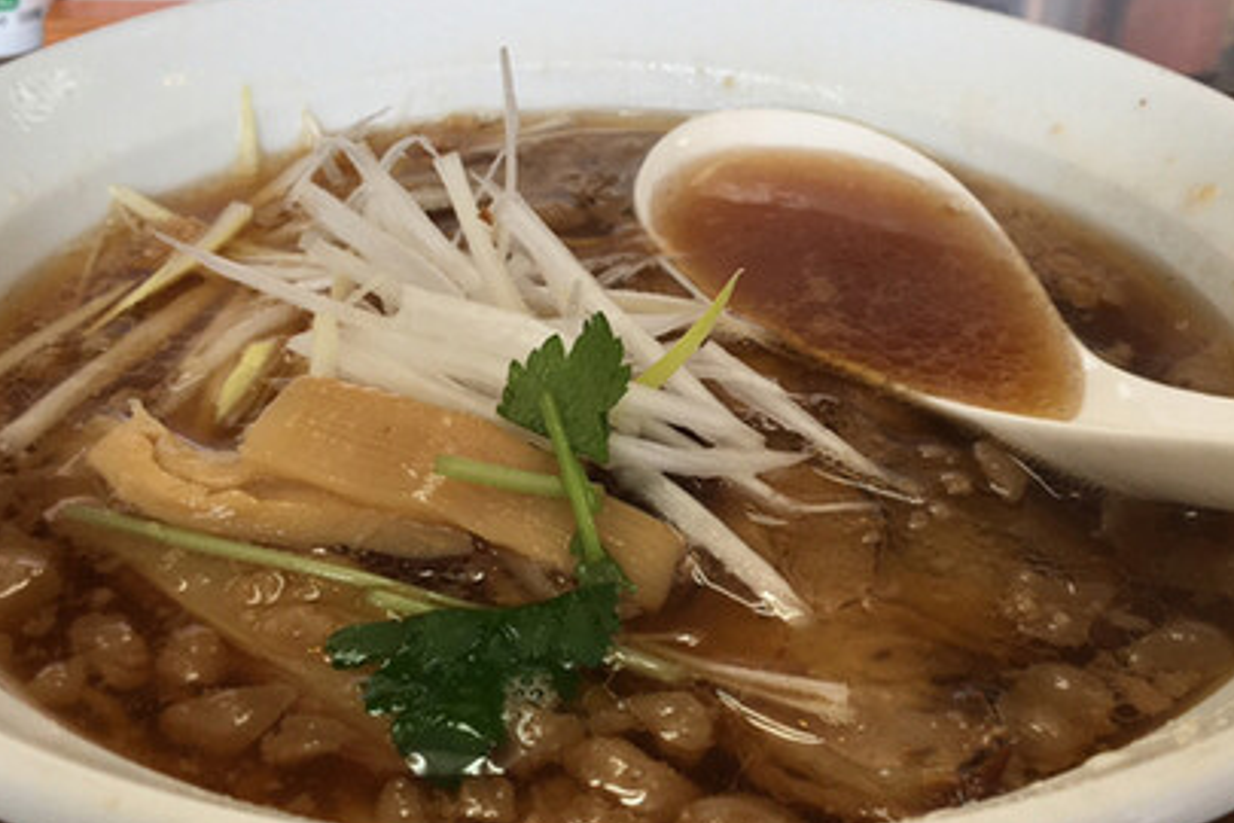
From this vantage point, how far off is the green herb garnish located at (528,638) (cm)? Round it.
31 cm
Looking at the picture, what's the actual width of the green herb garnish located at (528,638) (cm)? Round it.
4 cm
